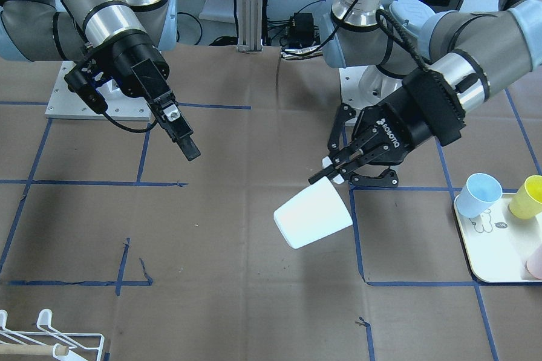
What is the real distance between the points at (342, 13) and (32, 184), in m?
0.775
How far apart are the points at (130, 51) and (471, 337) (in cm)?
77.7
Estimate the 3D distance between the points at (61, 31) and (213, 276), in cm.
50.2
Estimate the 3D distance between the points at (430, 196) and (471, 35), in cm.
51.3
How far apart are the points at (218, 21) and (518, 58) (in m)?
2.106
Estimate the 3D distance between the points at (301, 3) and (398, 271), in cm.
203.0
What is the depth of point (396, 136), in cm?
52.8
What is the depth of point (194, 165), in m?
0.994
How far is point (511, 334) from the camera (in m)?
0.830
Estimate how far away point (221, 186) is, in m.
0.963
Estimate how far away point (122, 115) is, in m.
1.048
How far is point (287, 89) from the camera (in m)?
1.124
